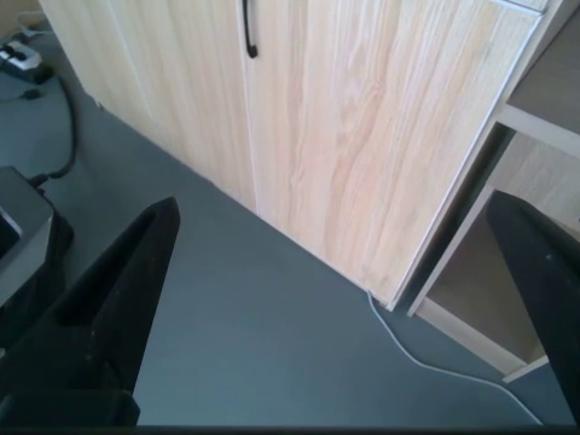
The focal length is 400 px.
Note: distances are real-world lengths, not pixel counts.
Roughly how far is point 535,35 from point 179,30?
63.6 centimetres

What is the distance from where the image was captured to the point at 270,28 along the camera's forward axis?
65.7cm

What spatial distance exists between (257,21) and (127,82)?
0.578 m

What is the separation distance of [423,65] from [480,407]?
2.693ft

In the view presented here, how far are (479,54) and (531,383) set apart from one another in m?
0.879

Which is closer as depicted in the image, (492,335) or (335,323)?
(492,335)

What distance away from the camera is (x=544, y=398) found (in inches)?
38.03

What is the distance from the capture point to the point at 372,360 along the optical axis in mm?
985

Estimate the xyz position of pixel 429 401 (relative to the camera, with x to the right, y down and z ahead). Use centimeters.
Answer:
(33.5, 44.1, 93.9)

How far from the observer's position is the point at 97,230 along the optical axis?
1.144 metres

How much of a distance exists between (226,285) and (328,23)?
2.330 feet

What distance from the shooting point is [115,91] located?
1172mm

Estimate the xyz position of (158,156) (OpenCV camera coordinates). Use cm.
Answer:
(-42.2, -19.6, 131.2)

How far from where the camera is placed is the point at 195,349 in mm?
974

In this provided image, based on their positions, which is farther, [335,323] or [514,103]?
[335,323]

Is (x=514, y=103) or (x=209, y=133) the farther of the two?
(x=209, y=133)

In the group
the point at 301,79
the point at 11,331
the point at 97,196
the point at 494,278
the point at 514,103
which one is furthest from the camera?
the point at 97,196

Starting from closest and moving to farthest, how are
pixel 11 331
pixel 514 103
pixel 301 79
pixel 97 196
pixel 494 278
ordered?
pixel 514 103 → pixel 301 79 → pixel 11 331 → pixel 494 278 → pixel 97 196

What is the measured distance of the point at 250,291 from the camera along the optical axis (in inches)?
42.01

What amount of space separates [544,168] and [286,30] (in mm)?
431

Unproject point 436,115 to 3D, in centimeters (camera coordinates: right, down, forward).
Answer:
(21.1, -14.5, 57.0)

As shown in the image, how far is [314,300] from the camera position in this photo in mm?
1064

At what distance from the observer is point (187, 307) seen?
1.033 meters
